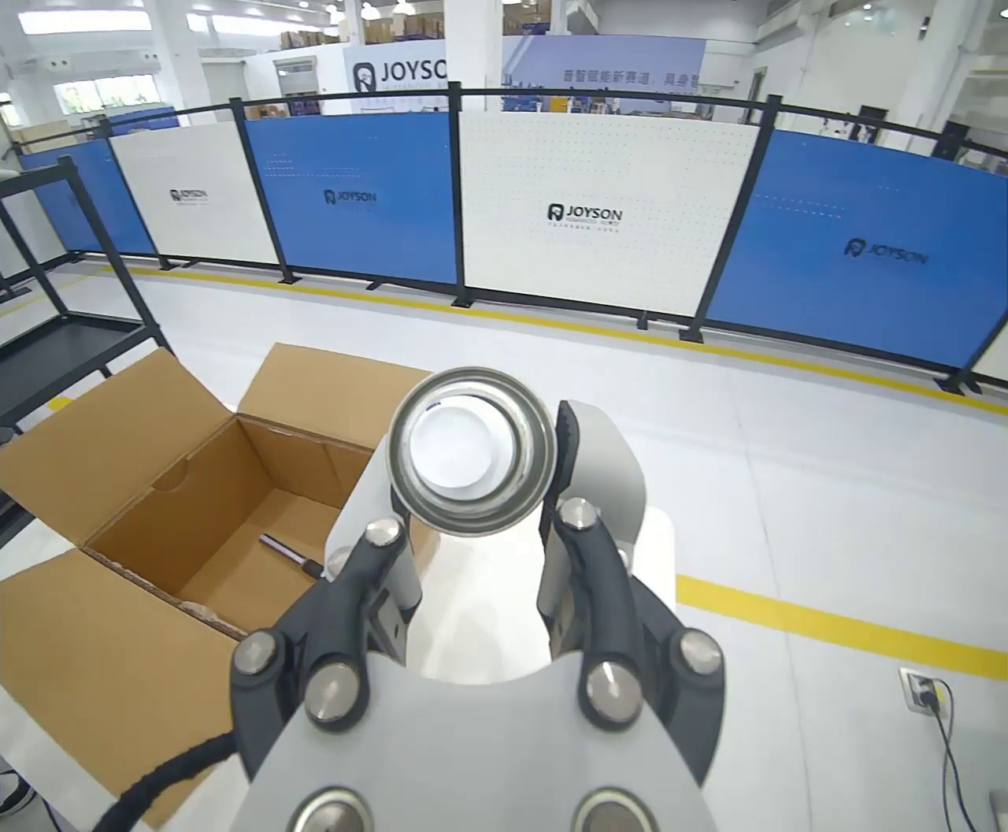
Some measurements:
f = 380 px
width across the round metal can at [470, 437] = 42 mm
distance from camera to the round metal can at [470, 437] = 89 mm
